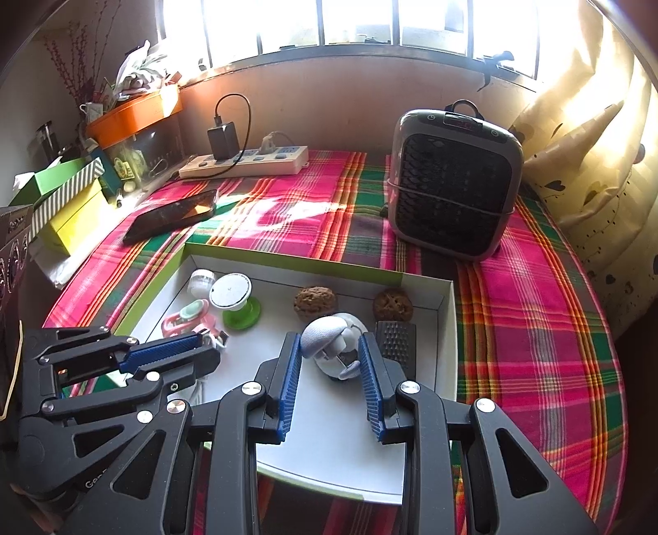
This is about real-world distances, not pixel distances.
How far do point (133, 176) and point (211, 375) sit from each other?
0.560 m

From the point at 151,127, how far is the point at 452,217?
0.623m

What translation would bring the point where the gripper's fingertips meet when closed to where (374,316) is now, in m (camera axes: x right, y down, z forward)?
(0.035, -0.006, 0.061)

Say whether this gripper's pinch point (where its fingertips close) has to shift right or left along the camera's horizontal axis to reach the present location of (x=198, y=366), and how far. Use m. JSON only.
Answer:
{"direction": "left", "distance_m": 0.075}

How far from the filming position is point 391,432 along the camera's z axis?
2.55 inches

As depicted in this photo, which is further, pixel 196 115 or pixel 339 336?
pixel 196 115

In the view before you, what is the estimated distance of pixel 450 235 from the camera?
20.6 cm

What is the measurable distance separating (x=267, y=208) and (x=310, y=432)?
0.254 m

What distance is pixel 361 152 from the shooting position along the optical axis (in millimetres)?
437

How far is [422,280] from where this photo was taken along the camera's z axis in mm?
172

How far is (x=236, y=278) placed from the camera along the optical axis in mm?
183

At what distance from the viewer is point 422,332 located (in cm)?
17.7

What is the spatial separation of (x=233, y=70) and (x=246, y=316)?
0.546 meters

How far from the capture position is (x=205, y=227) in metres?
0.293

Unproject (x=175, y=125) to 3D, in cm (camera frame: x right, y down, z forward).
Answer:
(-38.2, -37.8, 46.9)

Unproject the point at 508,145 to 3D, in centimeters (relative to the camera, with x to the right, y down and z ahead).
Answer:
(13.9, -10.0, 13.7)

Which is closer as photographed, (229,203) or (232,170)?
(229,203)

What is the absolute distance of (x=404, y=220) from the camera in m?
0.222

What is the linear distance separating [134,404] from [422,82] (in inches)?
21.14

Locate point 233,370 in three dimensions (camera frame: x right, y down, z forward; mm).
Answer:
(-68, 68, 166)

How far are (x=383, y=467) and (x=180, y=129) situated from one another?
0.768 m

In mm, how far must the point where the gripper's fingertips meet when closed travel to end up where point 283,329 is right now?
67

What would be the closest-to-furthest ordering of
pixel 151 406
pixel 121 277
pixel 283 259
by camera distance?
pixel 151 406
pixel 283 259
pixel 121 277

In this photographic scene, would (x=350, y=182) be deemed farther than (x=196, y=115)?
No

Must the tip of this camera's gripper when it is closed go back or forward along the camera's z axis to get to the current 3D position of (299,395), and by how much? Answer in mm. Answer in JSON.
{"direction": "forward", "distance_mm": 23}

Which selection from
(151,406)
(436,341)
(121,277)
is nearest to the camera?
(151,406)

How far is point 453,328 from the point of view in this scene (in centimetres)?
14.2
